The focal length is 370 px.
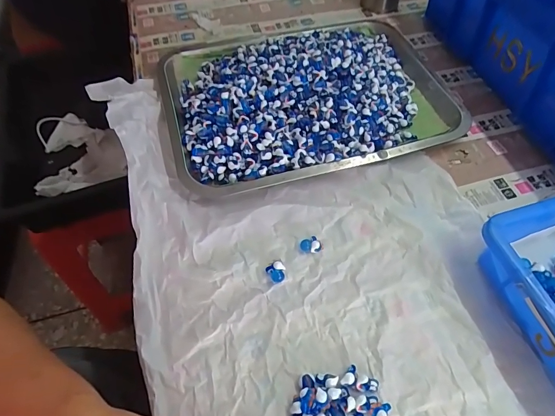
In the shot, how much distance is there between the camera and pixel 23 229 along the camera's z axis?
0.635 m

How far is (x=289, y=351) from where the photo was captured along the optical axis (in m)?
0.309

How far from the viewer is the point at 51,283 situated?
1.100 meters

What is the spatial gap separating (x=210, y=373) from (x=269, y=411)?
55mm

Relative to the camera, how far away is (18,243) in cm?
63.8

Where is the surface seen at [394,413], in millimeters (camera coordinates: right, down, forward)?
(90, 158, 280)

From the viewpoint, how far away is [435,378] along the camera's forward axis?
293 mm

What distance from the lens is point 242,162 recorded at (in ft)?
1.302

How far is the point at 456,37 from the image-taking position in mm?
515

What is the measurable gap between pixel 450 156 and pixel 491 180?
0.051 meters

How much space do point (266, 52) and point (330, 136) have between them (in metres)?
0.150

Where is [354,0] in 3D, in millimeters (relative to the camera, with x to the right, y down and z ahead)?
(144, -387, 670)

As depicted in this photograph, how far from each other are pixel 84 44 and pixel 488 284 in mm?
896

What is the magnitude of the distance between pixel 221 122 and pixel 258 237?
0.144 meters

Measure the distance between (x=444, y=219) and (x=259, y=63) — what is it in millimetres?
282

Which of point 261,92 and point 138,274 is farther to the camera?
point 261,92

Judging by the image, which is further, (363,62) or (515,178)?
(363,62)

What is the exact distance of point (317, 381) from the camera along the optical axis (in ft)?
0.953

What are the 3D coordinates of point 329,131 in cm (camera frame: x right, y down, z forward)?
(5.8, -8.7, 40.8)

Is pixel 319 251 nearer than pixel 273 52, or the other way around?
pixel 319 251

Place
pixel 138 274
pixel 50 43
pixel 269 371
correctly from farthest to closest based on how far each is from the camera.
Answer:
1. pixel 50 43
2. pixel 138 274
3. pixel 269 371

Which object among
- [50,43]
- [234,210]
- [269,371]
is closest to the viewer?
[269,371]

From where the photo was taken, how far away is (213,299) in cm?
33.4
